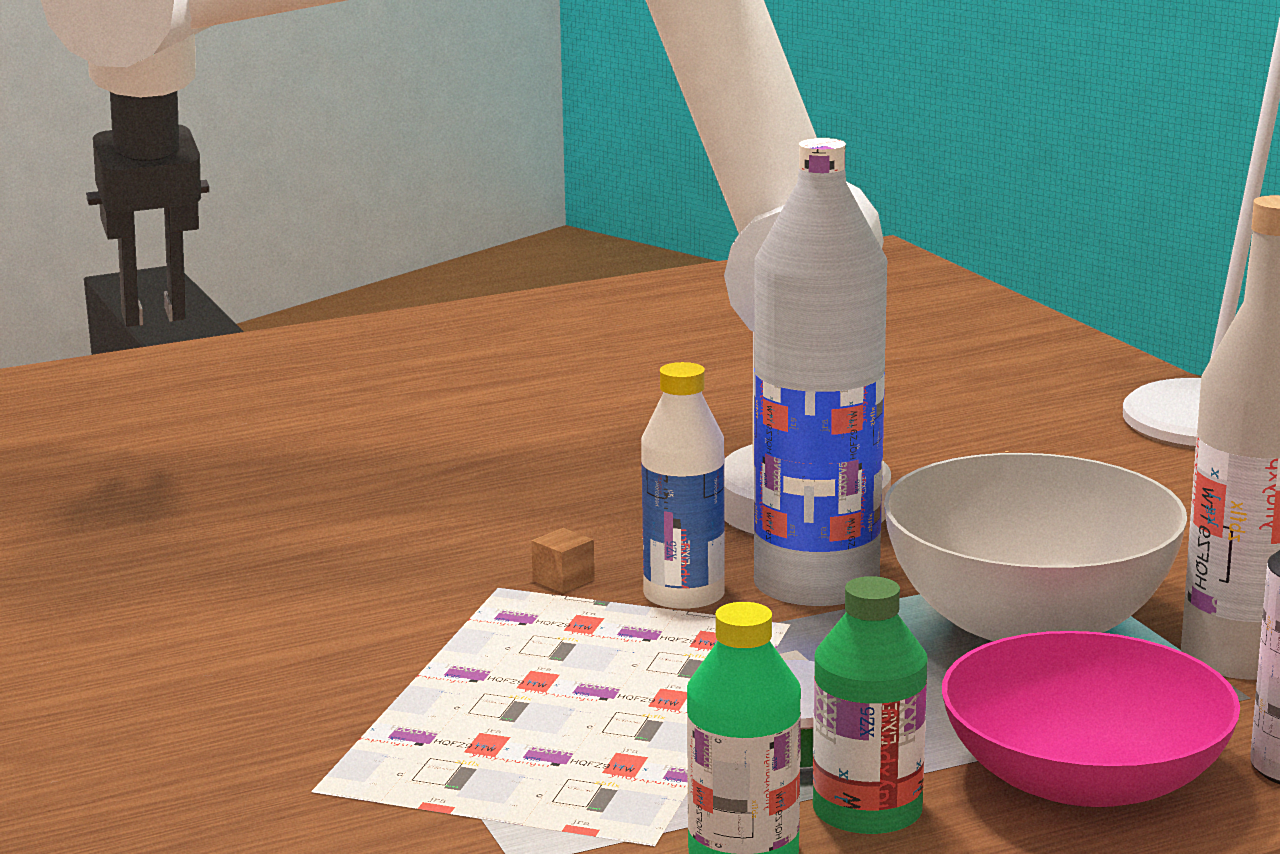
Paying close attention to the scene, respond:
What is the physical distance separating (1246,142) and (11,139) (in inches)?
92.55

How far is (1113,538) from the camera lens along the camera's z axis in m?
1.577

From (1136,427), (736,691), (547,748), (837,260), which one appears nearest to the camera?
(736,691)

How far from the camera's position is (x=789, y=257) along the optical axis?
4.915 ft

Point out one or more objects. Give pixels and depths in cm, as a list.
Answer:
- bowl (1089, 715): 139.5 cm

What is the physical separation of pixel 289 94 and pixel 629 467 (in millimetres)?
3266

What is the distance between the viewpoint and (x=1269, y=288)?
1392 millimetres

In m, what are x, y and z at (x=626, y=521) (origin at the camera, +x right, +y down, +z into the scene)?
(-0.010, 0.070, 1.715)

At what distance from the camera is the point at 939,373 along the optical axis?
6.613 ft

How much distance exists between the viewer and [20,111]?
443.0cm

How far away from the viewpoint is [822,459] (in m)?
1.533

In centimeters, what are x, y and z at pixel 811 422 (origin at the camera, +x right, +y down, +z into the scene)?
(11.3, -0.3, 152.5)

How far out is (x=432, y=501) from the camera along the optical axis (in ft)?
5.764

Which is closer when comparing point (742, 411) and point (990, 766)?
point (990, 766)

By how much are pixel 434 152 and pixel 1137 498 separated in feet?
12.612

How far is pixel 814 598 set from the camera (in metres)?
1.569

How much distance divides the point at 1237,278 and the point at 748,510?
45.5 cm

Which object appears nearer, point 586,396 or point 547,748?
point 547,748
